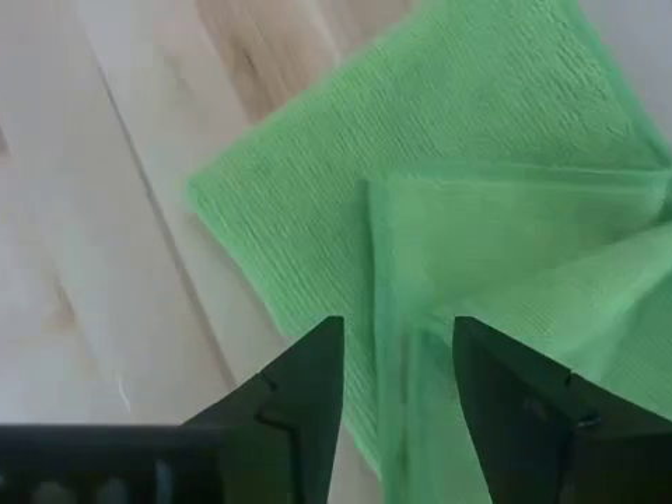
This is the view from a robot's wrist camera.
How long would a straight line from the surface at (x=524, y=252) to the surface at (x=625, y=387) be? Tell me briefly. The surface at (x=625, y=387) lies at a distance from the surface at (x=524, y=252) of about 5.7 cm.
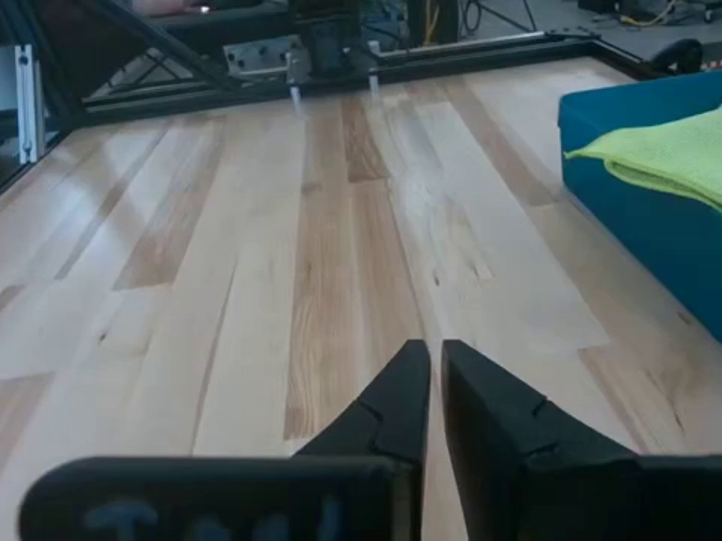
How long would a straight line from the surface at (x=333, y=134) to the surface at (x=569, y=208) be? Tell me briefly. The surface at (x=569, y=208) lies at a distance from the surface at (x=333, y=134) of about 28.6 cm.
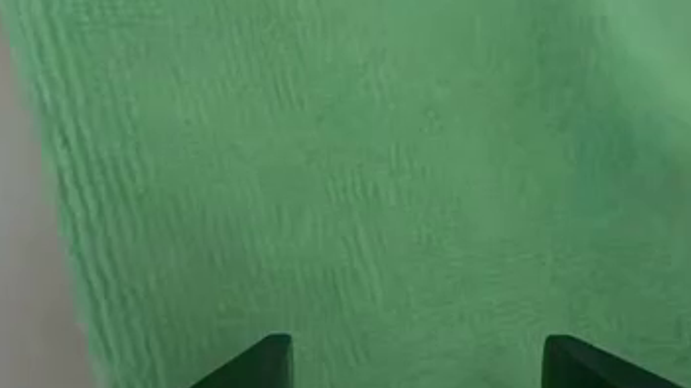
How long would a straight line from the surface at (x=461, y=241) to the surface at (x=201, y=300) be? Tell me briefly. The surface at (x=201, y=300) lies at a distance from the surface at (x=461, y=241) of about 5.2 cm.
